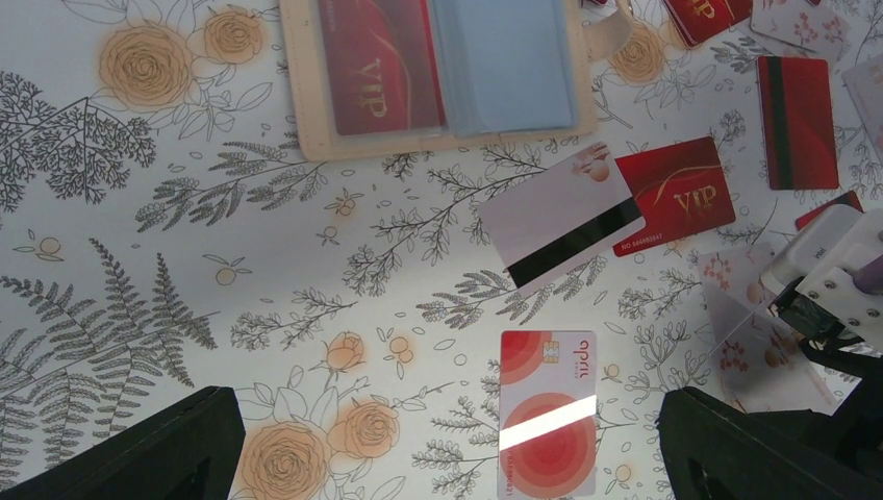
**Question:** Where, left or right, would the red VIP card seen at column 676, row 181 be in a left-right mirrored copy of the picture?
**Answer:** left

**Question:** If I widen the canvas only on the side opposite where the red VIP card seen at column 676, row 181 lies relative to the gripper, do I extend the right or left edge?
**Answer:** left

